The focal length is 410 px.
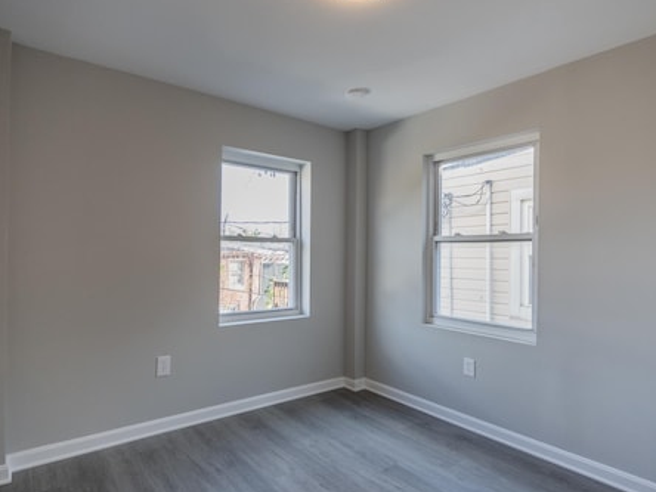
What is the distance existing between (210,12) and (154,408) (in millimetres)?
2460

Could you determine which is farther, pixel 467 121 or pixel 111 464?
pixel 467 121

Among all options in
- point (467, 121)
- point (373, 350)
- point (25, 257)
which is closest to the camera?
point (25, 257)

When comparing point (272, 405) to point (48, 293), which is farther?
point (272, 405)

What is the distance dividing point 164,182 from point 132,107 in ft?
1.72

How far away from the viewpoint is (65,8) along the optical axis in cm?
193

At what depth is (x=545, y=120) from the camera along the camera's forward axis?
2729 mm

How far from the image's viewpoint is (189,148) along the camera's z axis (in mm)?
2914

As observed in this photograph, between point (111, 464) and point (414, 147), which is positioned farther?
point (414, 147)

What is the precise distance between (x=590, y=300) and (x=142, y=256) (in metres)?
2.80

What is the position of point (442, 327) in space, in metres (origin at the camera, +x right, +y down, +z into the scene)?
(0.89, 0.65, 3.30)

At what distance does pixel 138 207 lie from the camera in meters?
2.65

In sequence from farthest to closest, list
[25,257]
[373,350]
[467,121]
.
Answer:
[373,350] > [467,121] > [25,257]

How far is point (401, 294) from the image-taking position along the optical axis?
11.7 ft

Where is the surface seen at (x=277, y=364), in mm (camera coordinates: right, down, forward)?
(-443, 1007, 3406)

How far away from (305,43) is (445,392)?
2.64 meters

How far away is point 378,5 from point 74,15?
1.51 metres

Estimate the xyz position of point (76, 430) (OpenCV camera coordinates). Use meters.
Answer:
(-1.56, 1.15, 2.37)

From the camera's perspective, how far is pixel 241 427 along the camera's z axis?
2.86 m

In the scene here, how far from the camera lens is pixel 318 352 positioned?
3.69 m

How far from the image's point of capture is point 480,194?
3.21 metres

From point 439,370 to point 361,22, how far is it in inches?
97.9

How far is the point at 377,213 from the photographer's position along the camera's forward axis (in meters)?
3.80
